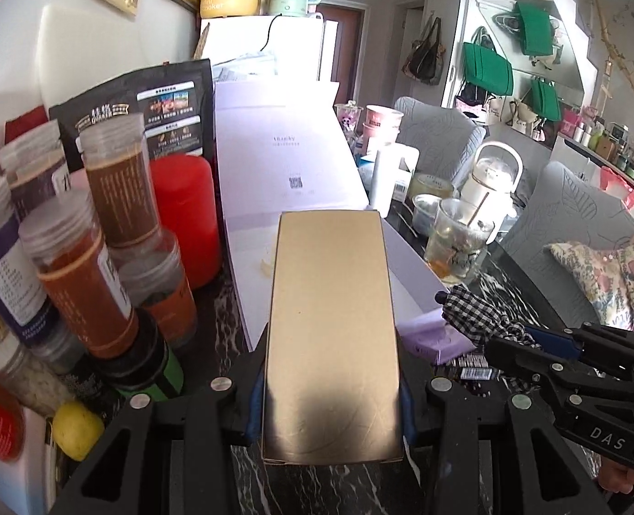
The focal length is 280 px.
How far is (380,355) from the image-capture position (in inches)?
3.40

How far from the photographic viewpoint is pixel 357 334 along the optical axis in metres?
0.09

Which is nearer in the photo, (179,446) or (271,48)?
(179,446)

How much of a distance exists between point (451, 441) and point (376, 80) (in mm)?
3623

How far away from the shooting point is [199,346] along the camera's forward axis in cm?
27.5

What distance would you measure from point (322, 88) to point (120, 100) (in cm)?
34.7

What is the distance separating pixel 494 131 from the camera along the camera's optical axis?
1.81 meters

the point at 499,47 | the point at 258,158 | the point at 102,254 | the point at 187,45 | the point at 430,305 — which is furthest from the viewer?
the point at 499,47

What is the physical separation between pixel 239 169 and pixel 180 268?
203 millimetres

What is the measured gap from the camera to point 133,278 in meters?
0.20

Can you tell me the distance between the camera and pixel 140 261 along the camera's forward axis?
0.21 meters

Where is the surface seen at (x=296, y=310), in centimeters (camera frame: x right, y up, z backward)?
(-0.7, -1.9, -9.6)

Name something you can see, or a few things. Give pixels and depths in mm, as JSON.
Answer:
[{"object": "red cylindrical canister", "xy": [184, 219], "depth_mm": 270}, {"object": "flat gold cardboard box", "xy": [332, 328], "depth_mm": 92}]

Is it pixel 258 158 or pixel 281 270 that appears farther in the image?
pixel 258 158

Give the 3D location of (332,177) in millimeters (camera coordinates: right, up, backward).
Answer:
(23, 126, -426)

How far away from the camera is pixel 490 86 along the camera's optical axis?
138.0cm

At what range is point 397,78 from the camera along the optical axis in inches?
98.50

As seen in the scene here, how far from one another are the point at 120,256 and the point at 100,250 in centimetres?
6.3
